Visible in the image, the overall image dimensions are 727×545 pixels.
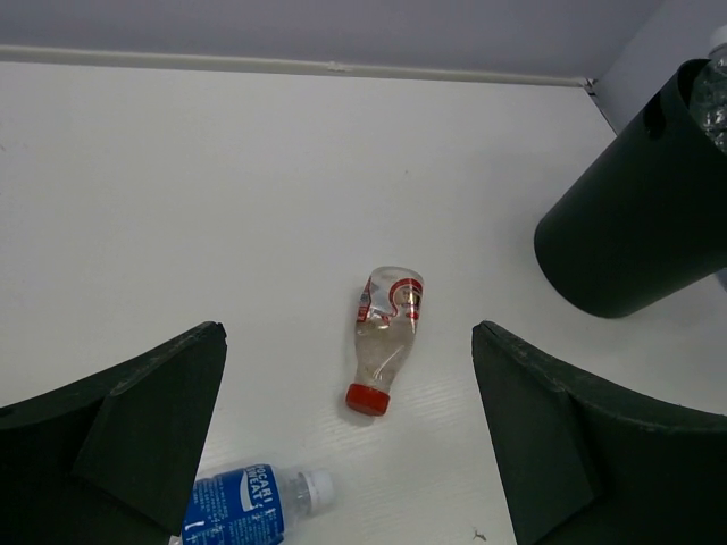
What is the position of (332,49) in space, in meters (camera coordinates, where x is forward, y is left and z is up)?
(0.669, 0.052, 0.348)

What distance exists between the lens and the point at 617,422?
0.213 ft

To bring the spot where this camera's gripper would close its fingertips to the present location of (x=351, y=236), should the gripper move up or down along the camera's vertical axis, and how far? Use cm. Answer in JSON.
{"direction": "up", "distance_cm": 6.7}

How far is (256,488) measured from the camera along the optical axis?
0.324 m

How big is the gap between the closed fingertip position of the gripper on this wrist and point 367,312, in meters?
0.292

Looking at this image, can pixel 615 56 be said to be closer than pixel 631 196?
No

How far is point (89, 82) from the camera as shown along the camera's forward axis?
1.761ft

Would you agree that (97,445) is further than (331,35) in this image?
No

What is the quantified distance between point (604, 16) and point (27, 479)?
0.961 m

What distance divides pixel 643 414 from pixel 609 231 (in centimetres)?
48.1

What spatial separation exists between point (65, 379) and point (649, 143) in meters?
0.579

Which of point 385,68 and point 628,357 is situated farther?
point 385,68

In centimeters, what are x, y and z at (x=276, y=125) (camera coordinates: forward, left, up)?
(58.5, 11.9, 20.3)

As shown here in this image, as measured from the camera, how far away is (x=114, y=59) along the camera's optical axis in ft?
1.869

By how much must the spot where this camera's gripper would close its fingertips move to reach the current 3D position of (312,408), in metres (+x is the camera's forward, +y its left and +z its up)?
(0.271, 0.045, -0.106)

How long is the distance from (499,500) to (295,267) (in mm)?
312

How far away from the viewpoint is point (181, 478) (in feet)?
0.377

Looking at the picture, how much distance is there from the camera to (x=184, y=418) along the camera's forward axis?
117 millimetres

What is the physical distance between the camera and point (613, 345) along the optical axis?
55.9 centimetres

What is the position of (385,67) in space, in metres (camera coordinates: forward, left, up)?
(0.717, -0.031, 0.343)

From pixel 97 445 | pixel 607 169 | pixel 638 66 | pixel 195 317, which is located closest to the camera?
pixel 97 445

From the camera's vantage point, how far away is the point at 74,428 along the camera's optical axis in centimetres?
7.4

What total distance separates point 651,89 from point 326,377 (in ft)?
2.619

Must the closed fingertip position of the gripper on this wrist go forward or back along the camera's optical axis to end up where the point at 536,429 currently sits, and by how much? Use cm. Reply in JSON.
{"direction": "back", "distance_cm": 5.4}

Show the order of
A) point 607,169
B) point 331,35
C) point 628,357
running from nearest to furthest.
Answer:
point 607,169, point 628,357, point 331,35

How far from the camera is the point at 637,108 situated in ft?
2.709

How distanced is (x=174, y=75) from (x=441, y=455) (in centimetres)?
56.7
